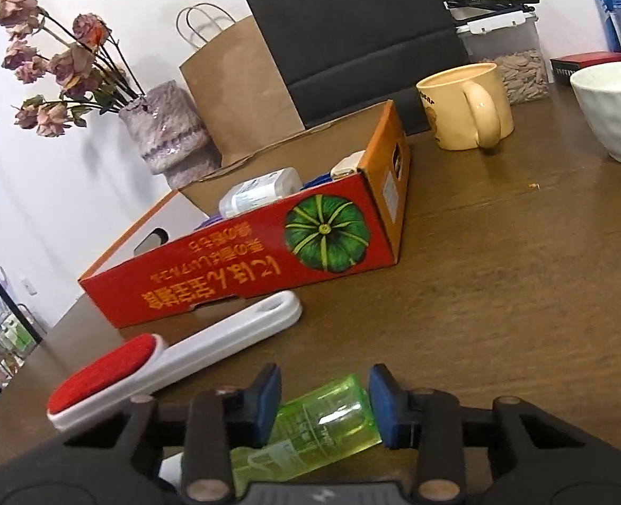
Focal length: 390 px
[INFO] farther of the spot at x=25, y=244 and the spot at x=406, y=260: The spot at x=25, y=244.
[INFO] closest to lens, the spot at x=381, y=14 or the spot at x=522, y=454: The spot at x=522, y=454.
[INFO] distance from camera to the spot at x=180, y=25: 63cm.
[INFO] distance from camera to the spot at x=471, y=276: 22cm.
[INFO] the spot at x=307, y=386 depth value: 20cm.
